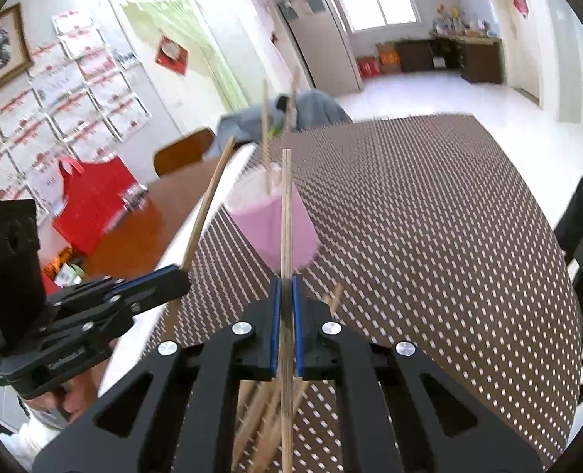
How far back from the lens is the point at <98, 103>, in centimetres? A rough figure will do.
I'd say 76cm.
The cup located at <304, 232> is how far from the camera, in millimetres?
Approximately 295mm.
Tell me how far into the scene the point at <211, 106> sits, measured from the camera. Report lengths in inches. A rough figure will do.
It's 70in away.
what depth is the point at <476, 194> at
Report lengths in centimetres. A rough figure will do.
Roughly 28cm.
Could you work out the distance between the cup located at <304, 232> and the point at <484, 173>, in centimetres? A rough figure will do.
Estimated: 32cm.
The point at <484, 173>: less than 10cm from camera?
Nope.
